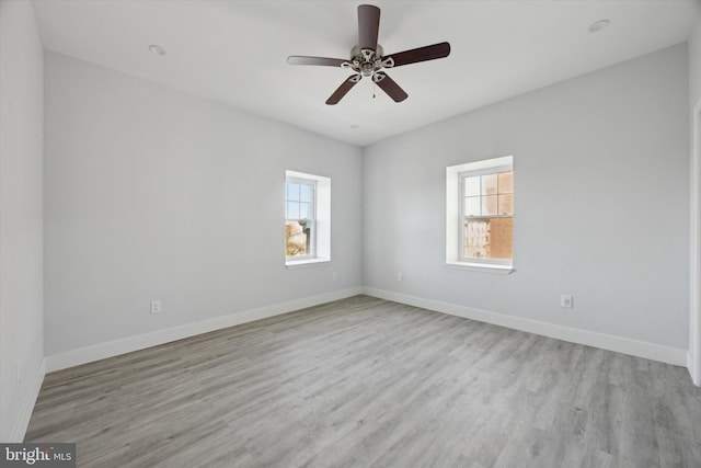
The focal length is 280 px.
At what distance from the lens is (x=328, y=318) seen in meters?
3.88

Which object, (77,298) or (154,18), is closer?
(154,18)

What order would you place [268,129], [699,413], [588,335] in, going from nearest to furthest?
[699,413], [588,335], [268,129]

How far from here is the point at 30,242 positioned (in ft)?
6.42

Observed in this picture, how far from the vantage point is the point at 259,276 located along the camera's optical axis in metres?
3.87

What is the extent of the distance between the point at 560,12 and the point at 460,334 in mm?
3041

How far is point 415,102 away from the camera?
138 inches

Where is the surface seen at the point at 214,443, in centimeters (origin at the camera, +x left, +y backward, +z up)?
(78, -162, -119)

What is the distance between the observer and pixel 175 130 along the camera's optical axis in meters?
3.13

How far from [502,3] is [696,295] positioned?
2.69 meters

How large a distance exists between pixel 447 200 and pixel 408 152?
1.06 metres

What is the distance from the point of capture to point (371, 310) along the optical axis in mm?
4250

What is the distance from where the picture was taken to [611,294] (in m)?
2.80

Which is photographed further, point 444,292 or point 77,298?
point 444,292

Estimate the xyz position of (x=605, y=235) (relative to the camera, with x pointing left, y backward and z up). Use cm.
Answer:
(-255, -284, -1)

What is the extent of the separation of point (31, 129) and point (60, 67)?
0.90 meters

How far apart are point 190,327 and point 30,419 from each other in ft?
4.73

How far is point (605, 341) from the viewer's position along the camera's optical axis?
2830 mm

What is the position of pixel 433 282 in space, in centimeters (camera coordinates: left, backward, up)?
(-125, -428, -73)

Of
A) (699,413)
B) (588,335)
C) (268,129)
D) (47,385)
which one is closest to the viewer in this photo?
(699,413)

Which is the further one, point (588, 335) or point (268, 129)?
point (268, 129)

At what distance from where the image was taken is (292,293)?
4.27 metres

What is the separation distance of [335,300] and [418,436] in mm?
3228
